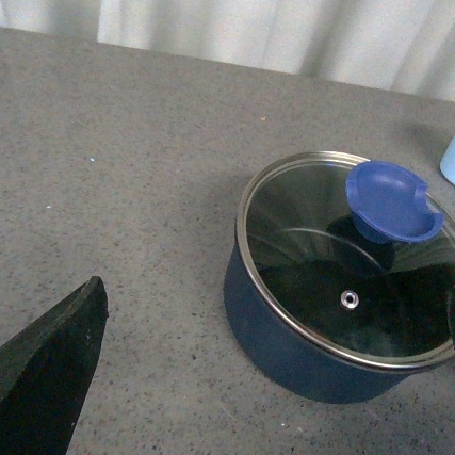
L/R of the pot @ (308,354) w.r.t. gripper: Right
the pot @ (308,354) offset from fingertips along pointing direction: 8.6 cm
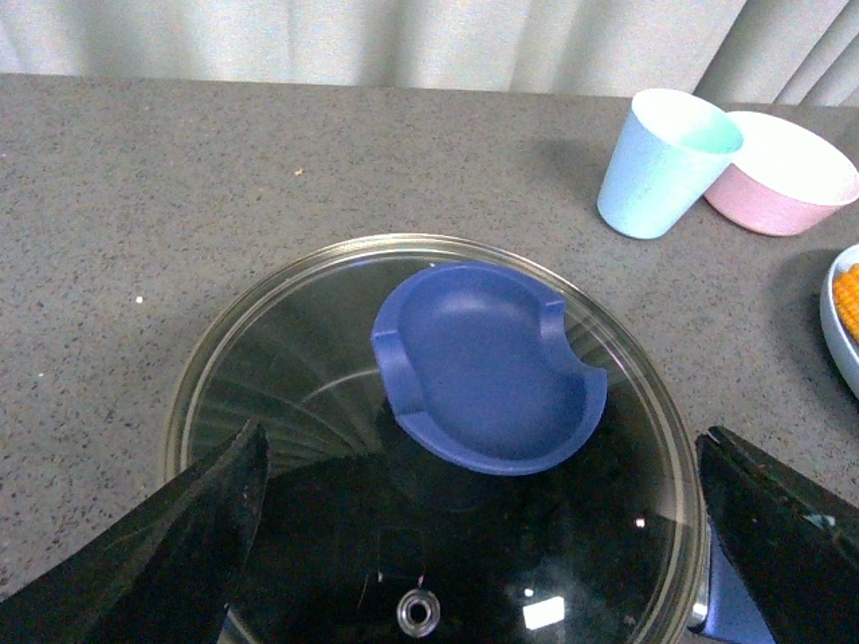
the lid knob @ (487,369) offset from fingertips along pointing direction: 3.7 cm
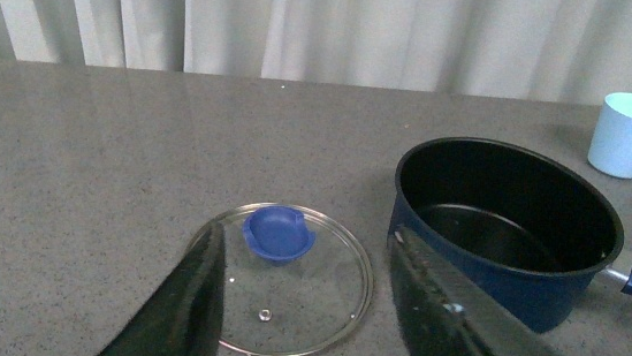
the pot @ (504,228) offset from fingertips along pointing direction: 27.3 cm
